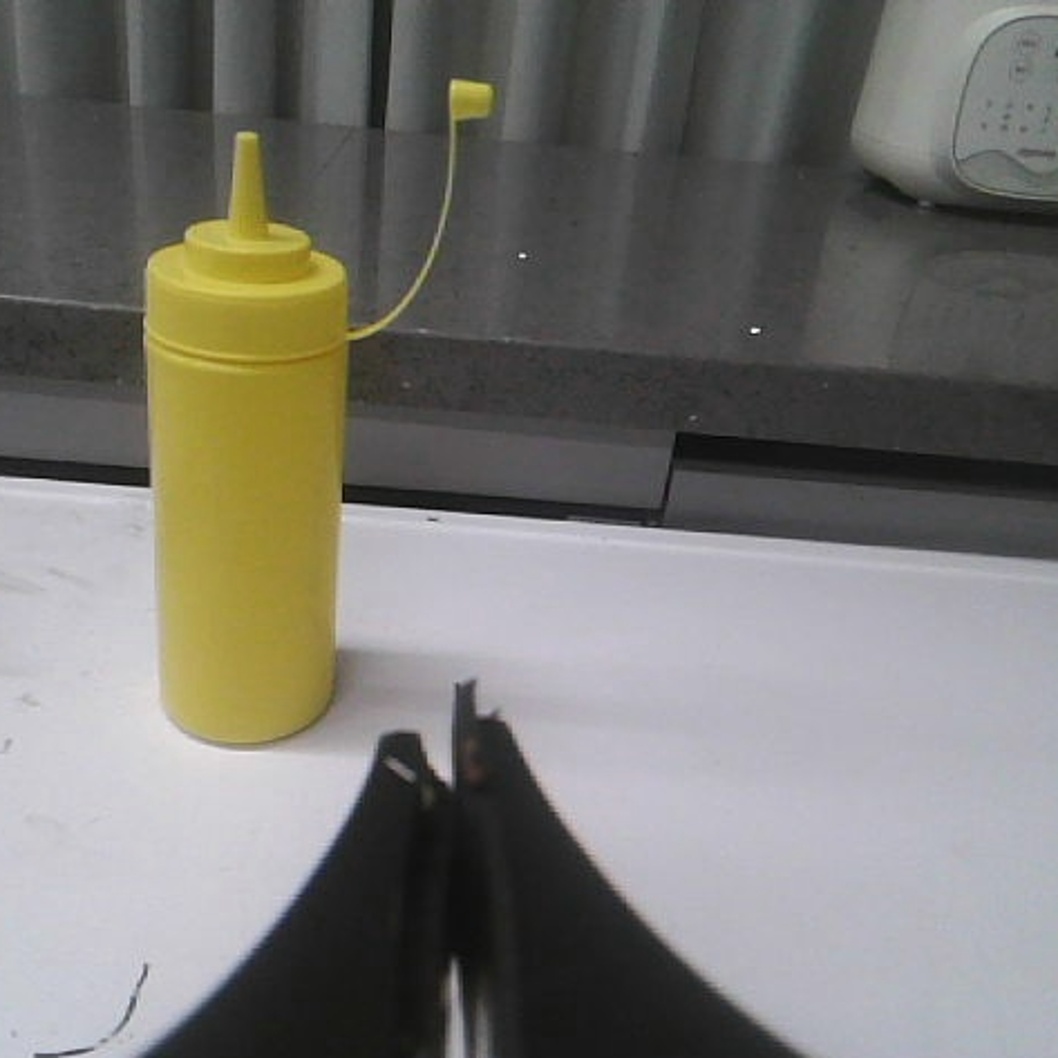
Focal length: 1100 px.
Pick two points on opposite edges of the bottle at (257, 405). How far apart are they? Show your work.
Actual size ≈ 17.5 cm
Opposite edges: (181, 728), (298, 232)
Size in pixels = sqrt((298 - 181)^2 + (728 - 232)^2) = 510 px
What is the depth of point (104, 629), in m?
0.44
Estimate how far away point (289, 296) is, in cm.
31.4
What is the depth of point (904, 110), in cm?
88.6
